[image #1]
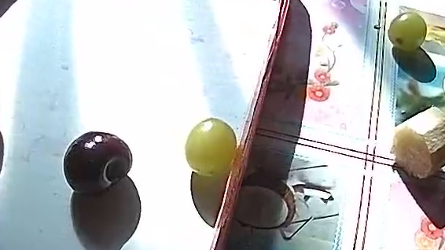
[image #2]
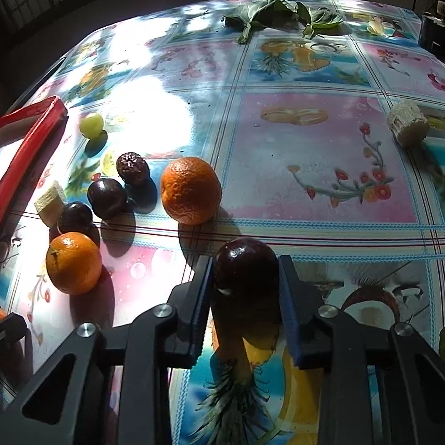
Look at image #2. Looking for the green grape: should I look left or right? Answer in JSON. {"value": "left"}
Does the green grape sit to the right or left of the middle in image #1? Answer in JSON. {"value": "right"}
